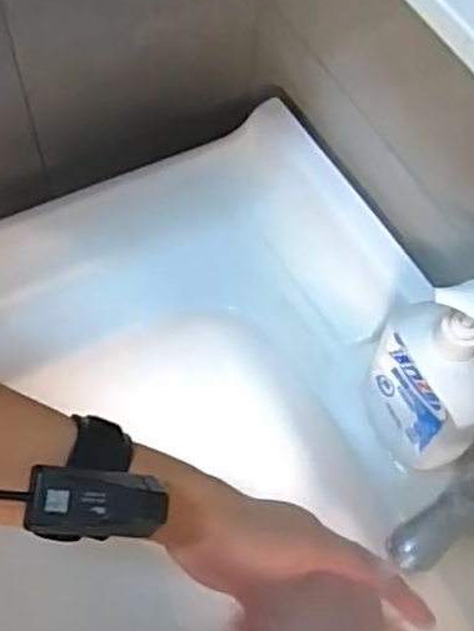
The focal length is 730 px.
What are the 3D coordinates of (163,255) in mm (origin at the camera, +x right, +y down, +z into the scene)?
(-69, -56, 688)

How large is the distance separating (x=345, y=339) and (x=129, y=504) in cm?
31.5

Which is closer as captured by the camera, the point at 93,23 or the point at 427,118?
the point at 427,118

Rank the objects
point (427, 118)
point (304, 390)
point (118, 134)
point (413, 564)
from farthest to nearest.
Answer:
point (118, 134) → point (304, 390) → point (427, 118) → point (413, 564)

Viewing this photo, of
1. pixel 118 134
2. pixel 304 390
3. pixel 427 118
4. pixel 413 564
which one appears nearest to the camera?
pixel 413 564

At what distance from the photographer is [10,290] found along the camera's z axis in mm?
667

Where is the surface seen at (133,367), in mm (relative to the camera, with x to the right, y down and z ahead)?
(-95, 48, 673)

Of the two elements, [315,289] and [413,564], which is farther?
[315,289]

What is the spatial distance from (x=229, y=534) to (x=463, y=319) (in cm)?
20.5

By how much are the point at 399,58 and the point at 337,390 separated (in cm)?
28.1

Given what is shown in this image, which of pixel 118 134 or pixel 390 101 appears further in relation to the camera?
pixel 118 134

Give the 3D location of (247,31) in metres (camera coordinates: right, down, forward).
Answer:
(0.010, -0.285, 0.743)

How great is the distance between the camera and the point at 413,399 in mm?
569

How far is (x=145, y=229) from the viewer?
2.266 ft

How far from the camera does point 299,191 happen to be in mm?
684

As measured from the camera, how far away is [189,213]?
693 mm

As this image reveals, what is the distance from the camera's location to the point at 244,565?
17.64 inches

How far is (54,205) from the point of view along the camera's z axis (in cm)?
68.4

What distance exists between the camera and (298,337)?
66.5cm

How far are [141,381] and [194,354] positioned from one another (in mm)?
54

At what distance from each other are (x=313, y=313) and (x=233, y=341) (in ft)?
0.26

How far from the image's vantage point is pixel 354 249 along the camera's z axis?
65.7 cm

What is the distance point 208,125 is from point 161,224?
164mm
